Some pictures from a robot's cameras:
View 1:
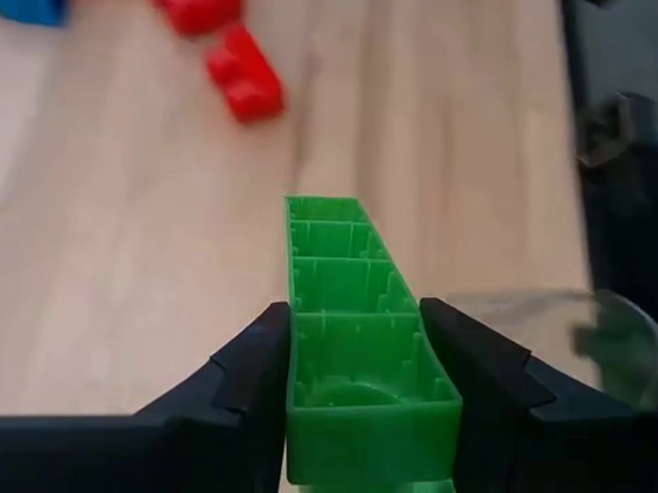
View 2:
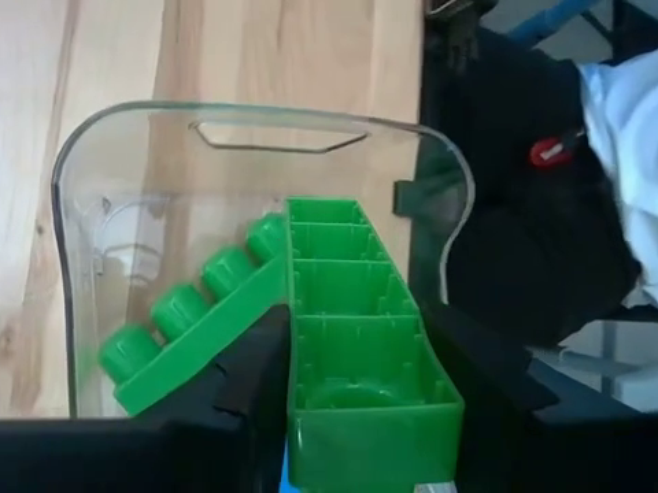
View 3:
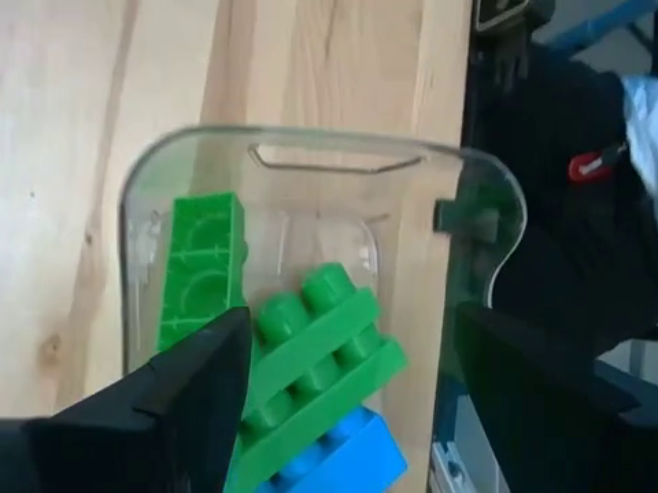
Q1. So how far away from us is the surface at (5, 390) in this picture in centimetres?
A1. ~19.8 centimeters

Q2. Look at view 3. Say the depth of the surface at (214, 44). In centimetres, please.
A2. ~24.9 centimeters

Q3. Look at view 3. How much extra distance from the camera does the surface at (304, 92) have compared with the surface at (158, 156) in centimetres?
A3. ~14.0 centimeters

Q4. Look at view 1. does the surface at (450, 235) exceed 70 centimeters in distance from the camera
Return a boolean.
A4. False

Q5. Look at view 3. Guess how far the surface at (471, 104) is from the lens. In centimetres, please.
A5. ~33.1 centimeters

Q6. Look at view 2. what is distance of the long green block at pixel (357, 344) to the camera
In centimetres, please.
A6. ~9.2 centimeters

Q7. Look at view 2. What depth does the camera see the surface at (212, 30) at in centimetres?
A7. ~26.0 centimeters

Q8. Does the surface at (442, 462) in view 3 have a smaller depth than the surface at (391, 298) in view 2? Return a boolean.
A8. False

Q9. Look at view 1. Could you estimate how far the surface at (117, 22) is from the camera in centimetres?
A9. ~33.9 centimeters

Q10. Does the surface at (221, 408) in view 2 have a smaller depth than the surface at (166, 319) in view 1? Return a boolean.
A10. True

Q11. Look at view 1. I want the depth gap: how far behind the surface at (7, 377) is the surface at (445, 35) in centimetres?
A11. ~14.8 centimeters

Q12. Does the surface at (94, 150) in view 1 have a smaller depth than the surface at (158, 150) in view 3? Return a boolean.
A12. False

